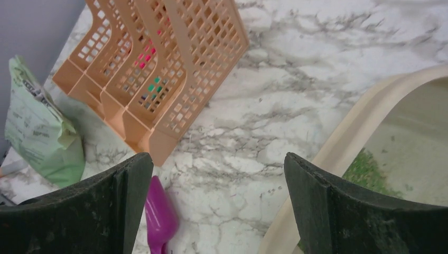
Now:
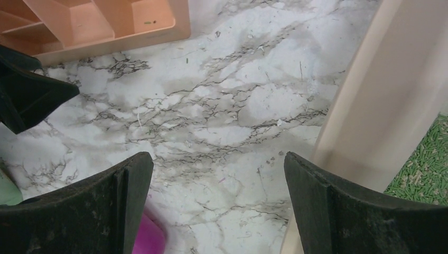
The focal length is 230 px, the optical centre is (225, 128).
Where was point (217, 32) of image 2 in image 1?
[260, 99]
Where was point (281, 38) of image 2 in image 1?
[299, 114]
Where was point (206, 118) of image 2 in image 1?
[236, 150]
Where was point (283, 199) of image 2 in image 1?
[272, 222]
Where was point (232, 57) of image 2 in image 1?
[265, 116]
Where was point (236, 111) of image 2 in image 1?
[258, 151]
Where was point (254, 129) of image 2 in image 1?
[266, 166]
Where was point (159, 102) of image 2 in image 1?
[208, 131]
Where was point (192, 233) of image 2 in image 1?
[198, 230]
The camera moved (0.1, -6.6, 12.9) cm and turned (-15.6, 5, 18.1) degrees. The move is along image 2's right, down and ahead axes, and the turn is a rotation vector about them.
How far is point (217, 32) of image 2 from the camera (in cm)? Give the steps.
In image 1: (260, 99)
Lens distortion: small
Without the rotation = (260, 99) rotated by (15.6, -5, -18.1) degrees = (220, 26)
Disparity in y = 26 − 32 = -6 px, too small to triangulate
Estimated depth ≈ 28.6 cm
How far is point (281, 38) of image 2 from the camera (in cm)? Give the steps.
In image 1: (299, 114)
Lens distortion: small
Without the rotation = (299, 114) rotated by (15.6, -5, -18.1) degrees = (263, 30)
Disparity in x = 263 − 281 = -18 px
Pixels from centre = 263 − 225 = 38 px
Depth = (focal length × move right − pixels from centre × move ahead) ÷ disparity = (230 × 0.1 − 38 × 12.9) ÷ (-18) = (23 − 490.2) ÷ (-18) = -467.2 ÷ (-18) = 26.0 cm
